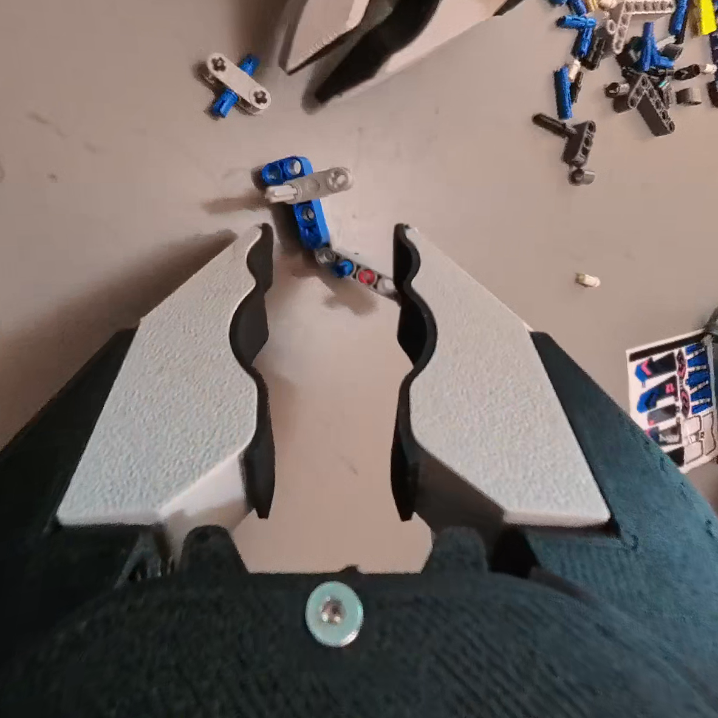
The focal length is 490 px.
**the depth at the sticker sheet near (675, 400)?**
30.2 centimeters.

**Judging from the image, how far is point (29, 28) from the small sub-assembly near (314, 221)?**
9.9 centimeters.

**Need to know if the blue pin near (223, 105) is further from the camera than point (659, 325). Yes or no?**
No.

**What is the distance between point (92, 126) and the sticker sheet near (675, 400), measured point to point?**
32.3 centimeters.

**What's the z-distance of point (92, 126) from the camera?**
13.1 centimeters.

**From the camera, how far is the small sub-assembly near (314, 221)?**
16.0 centimeters.

**Depth to point (29, 28), please.**
11.8 centimeters.

